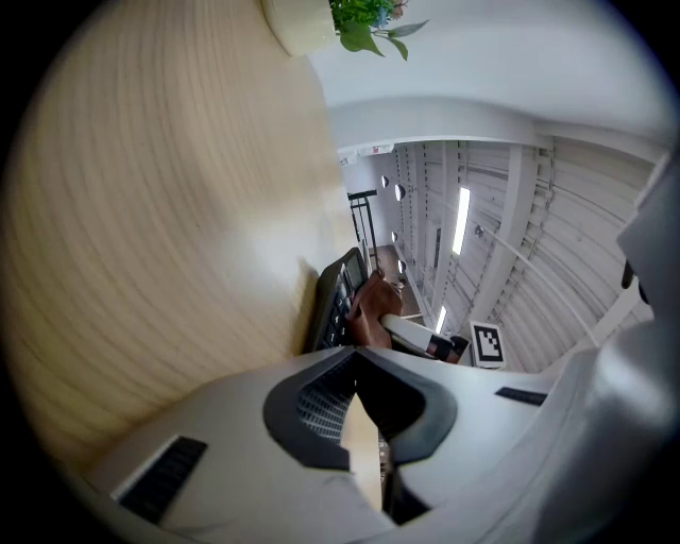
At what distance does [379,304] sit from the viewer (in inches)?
9.16

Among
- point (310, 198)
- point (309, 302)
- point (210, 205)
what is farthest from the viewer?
point (310, 198)

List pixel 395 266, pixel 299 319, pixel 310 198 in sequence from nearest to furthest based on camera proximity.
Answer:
pixel 299 319 → pixel 310 198 → pixel 395 266

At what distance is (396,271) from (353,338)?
470.6 centimetres

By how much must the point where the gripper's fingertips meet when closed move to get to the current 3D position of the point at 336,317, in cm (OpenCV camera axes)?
(-2.2, -0.6, 3.5)

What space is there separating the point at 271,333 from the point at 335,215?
293 millimetres

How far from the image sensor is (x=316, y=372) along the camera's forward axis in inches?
2.80

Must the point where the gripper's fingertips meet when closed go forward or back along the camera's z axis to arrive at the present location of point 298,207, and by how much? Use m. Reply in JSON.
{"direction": "forward", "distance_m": 0.035}

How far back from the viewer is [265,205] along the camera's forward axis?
0.304 feet

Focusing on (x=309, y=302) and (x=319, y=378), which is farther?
(x=309, y=302)

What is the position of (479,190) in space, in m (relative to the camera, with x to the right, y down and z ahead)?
(2.240, -1.339, 2.183)

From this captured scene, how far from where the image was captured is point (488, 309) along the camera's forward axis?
2.481 meters

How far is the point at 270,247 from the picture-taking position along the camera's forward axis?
9.5cm

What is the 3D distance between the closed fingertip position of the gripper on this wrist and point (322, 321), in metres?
0.038

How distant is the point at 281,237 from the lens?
0.359 feet

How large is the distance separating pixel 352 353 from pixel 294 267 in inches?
3.09

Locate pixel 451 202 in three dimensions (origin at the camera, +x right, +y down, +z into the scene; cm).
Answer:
(219.8, -143.3, 305.7)

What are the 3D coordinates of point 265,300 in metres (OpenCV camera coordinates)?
(-0.048, 0.019, 0.082)

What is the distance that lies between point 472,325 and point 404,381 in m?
0.187

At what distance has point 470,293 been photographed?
3.047m

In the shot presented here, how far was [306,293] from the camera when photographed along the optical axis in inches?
5.47

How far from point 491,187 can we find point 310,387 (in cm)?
318.1

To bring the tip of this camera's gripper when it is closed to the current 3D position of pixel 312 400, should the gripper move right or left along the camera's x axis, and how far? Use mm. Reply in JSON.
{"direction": "left", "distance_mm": 26}

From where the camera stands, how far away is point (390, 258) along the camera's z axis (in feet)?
15.520

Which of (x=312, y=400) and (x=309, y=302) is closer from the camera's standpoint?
(x=312, y=400)

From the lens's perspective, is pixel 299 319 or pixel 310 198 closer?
pixel 299 319

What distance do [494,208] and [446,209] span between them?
1.339 m
